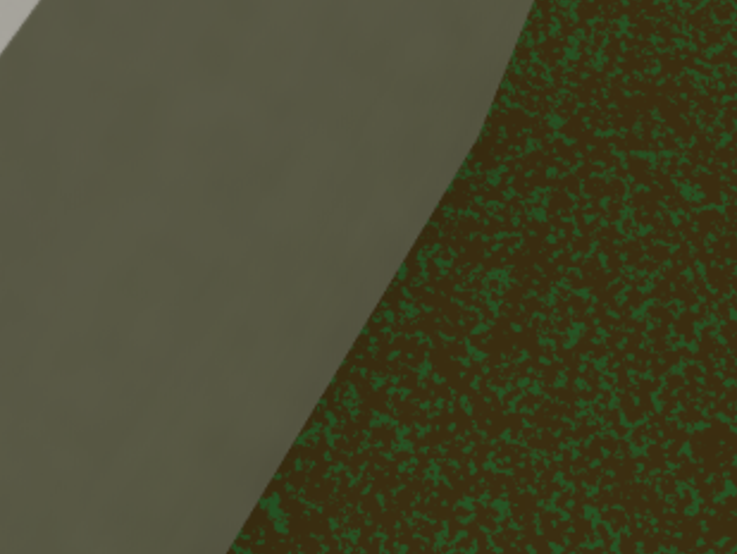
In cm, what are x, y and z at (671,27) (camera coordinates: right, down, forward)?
(10.3, -8.5, 89.1)

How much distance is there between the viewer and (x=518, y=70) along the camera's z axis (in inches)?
34.39

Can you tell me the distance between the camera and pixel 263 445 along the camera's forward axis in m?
0.709

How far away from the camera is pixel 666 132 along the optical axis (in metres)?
0.872

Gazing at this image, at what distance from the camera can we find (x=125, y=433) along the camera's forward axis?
1.473ft

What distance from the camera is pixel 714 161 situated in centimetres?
87.0

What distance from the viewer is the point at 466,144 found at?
0.828m

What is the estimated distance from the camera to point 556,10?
0.887 meters

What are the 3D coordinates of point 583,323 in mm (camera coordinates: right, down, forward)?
(69, 15, 834)

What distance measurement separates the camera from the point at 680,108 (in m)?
0.877

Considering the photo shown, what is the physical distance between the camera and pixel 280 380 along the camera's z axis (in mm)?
659
